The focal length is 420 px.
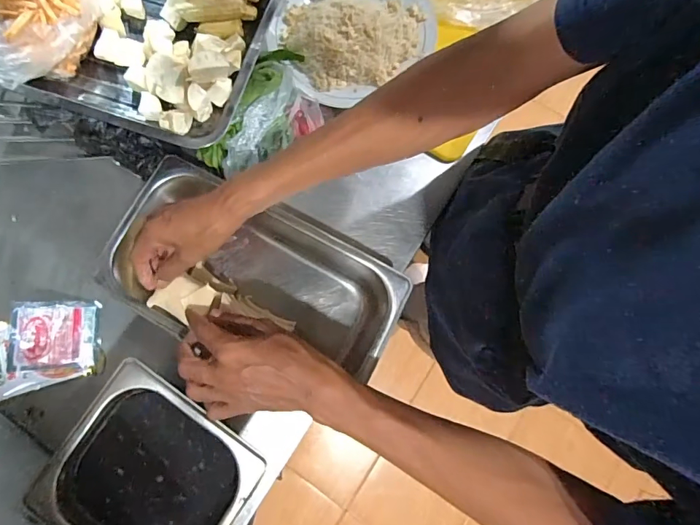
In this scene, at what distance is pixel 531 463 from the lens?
36.4 centimetres

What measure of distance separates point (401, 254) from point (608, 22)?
0.331 m

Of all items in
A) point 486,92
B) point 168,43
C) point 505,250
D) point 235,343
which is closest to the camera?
point 486,92

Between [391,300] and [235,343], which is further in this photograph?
[391,300]

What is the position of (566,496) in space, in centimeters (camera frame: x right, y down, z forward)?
(15.7, 17.1, 34.8)

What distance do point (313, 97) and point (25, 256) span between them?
42.9cm

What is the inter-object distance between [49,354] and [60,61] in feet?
1.106

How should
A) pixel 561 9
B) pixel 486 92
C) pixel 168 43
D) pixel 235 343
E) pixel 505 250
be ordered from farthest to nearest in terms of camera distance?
pixel 168 43, pixel 505 250, pixel 235 343, pixel 486 92, pixel 561 9

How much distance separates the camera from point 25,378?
1.419 ft

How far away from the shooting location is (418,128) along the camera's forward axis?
341 millimetres

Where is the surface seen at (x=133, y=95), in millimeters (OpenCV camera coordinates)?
(-267, -207, 480)

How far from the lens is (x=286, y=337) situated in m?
0.394

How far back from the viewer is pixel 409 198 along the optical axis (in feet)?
1.823

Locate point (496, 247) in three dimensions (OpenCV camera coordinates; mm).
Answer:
(141, -17, 432)

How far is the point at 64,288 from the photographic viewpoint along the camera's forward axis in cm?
52.0

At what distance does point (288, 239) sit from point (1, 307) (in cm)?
38.2

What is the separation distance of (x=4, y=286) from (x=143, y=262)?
0.254 meters

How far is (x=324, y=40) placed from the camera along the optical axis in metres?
0.507

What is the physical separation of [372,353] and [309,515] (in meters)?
1.087

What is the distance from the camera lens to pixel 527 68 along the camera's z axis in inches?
12.12

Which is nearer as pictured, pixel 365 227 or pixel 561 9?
pixel 561 9

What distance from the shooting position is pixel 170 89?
0.447m

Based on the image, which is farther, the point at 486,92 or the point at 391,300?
the point at 391,300
